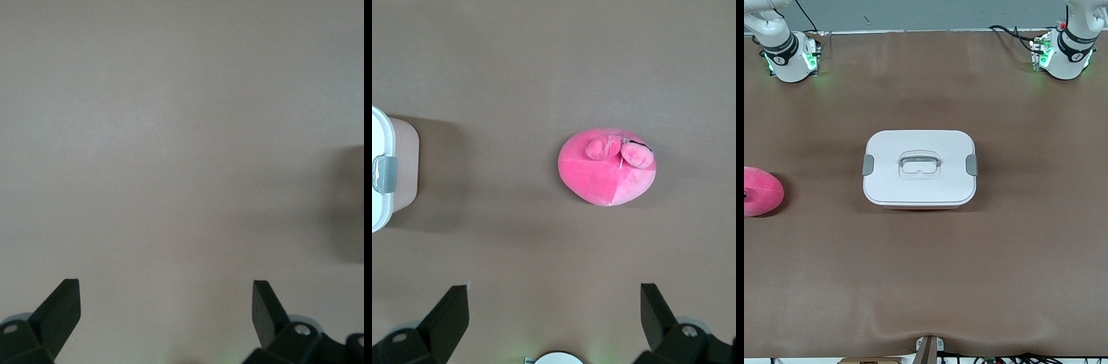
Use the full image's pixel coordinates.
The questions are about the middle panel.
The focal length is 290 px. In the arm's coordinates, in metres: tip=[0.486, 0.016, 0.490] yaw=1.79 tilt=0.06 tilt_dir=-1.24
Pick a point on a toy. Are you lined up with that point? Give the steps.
Toy: pixel (607, 166)
Going straight down, the gripper lands at: (577, 189)
Offset right in the picture: about 0.052 m
Offset up in the picture: about 0.047 m
Picture right, in the arm's axes = (cos(yaw), sin(yaw)) = (cos(1.79), sin(1.79)) = (-0.217, 0.976)
Picture up, in the arm's axes = (-sin(yaw), cos(yaw)) = (-0.976, -0.217)
Move = offset right * picture right + offset up * picture up = 0.052 * (-0.217, 0.976) + 0.047 * (-0.976, -0.217) = (-0.057, 0.041) m
New position = tip + move = (0.486, 0.016) + (-0.057, 0.041) = (0.429, 0.057) m
Distance to move = sqrt((-0.057)^2 + 0.041^2) = 0.070 m
Lined up (within 0.02 m)? 0.070 >= 0.02, so no
